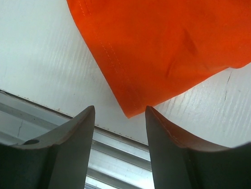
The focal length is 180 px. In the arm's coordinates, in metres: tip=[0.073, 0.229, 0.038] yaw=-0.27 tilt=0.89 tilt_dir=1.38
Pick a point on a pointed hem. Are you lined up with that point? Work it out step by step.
Pointed hem: at (129, 112)
Spot straight below the gripper: (121, 108)
Error right in the image ~ 0.007 m
Error up in the image ~ -0.004 m
Image right, in the arm's axes = (cos(yaw), sin(yaw)) = (cos(-0.27), sin(-0.27)) = (0.964, -0.267)
Image up, in the arm's axes = (-sin(yaw), cos(yaw)) = (0.267, 0.964)
Move = error right * image right + error up * image up = 0.007 * (0.964, -0.267) + (-0.004) * (0.267, 0.964) = (0.006, -0.006) m
Goal = tip + move = (0.073, 0.229) + (0.006, -0.006) = (0.079, 0.223) m
Distance to move = sqrt(0.006**2 + (-0.006)**2) = 0.008 m
Lined up (within 0.02 m)? 0.008 < 0.02, so yes
